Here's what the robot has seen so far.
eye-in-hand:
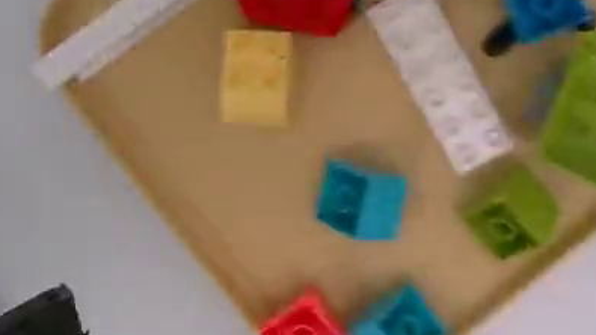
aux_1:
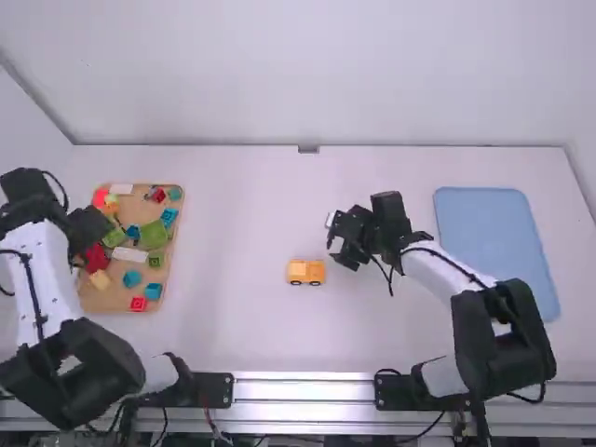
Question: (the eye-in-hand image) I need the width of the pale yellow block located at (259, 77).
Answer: 3.6 centimetres

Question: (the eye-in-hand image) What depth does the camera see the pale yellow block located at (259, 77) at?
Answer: 28.8 centimetres

